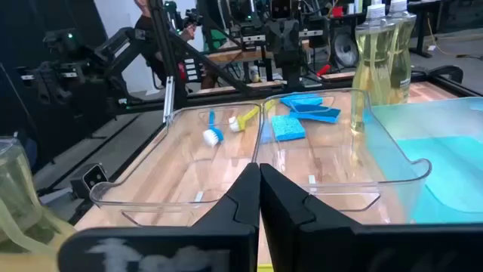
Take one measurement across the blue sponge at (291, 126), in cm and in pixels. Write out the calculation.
Actual span ≈ 6.2 cm
Endpoints: (273, 129), (301, 125)
Span in the image = √((301 − 273)² + (129 − 125)²) = 28 px
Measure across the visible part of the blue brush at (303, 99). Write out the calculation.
Actual span ≈ 10.6 cm
Endpoints: (282, 102), (321, 98)
Span in the image = √((321 − 282)² + (102 − 98)²) = 39 px
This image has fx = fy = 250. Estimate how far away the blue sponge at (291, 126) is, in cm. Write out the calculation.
Depth = focal length × actual span ÷ span in the image = 250 × 6.2 ÷ 28 = 55.4 cm
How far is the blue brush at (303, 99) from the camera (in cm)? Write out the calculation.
Depth = focal length × actual span ÷ span in the image = 250 × 10.6 ÷ 39 = 67.9 cm
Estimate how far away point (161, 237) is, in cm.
3.5
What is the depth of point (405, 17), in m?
0.421
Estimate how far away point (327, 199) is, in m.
0.346
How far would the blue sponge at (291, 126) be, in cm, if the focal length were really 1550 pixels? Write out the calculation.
Depth = focal length × actual span ÷ span in the image = 1550 × 6.2 ÷ 28 = 343.2 cm
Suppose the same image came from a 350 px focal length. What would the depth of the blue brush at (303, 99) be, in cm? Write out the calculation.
Depth = focal length × actual span ÷ span in the image = 350 × 10.6 ÷ 39 = 95.1 cm
